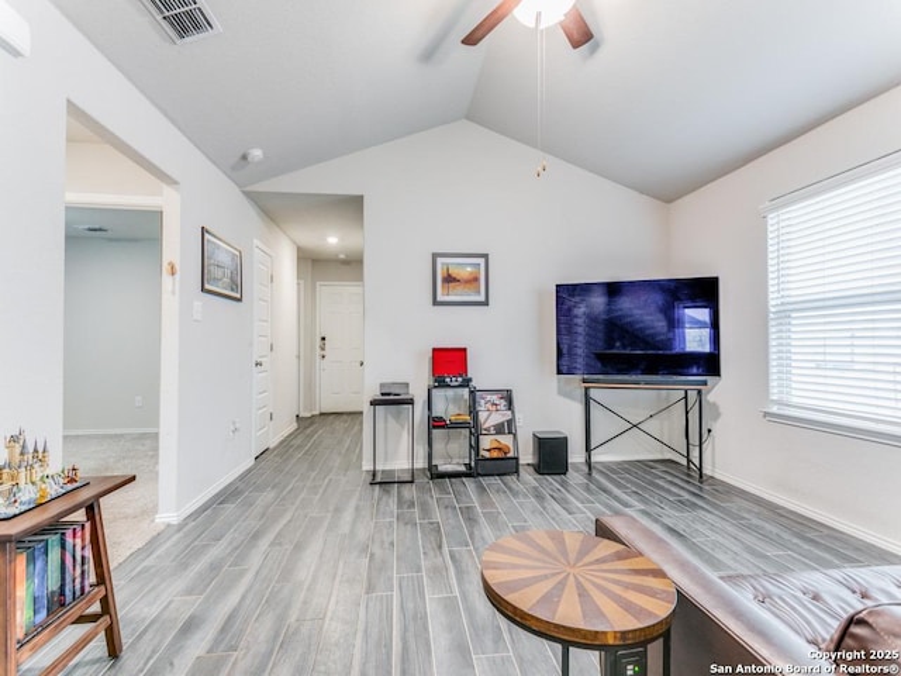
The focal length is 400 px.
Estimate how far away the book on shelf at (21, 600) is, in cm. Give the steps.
Endpoints: (20, 549), (20, 640)
Real span ≈ 26.9 cm
Span in pixels = 640 - 549 = 91 px
Depth = focal length · real span / span in pixels = 400 · 26.9 / 91 = 118.2 cm
